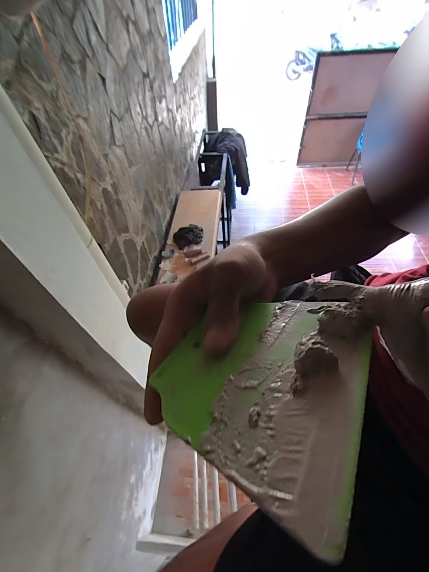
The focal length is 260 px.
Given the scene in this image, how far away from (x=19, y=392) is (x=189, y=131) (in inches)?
99.27

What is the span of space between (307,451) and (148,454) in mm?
1927

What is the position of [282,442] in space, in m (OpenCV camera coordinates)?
(0.027, 0.061, 0.100)

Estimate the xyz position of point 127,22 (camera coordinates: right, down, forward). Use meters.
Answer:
(-0.357, -1.080, 1.058)

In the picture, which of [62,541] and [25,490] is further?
[62,541]

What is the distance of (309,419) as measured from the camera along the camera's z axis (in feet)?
0.347

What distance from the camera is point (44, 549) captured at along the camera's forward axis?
750mm

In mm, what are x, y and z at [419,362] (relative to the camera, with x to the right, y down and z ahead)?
(105, 39, 132)

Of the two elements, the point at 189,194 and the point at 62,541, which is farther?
the point at 189,194

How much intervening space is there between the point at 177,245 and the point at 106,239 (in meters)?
0.641

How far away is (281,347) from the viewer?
14.4cm

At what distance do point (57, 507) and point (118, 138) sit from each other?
4.282 feet

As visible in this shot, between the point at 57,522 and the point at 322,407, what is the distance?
110.1 centimetres

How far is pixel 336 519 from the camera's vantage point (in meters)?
0.077

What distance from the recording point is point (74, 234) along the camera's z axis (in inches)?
24.28

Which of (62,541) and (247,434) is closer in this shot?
(247,434)

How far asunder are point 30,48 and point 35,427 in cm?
94.0

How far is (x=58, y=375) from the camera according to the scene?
0.793 meters

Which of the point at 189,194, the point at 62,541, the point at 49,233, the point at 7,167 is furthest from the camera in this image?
the point at 189,194

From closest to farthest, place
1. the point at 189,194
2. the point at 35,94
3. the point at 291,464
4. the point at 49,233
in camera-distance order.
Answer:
1. the point at 291,464
2. the point at 49,233
3. the point at 35,94
4. the point at 189,194

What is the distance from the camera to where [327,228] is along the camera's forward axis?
291 mm

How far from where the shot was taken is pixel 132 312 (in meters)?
0.496

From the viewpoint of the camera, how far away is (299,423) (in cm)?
10.5
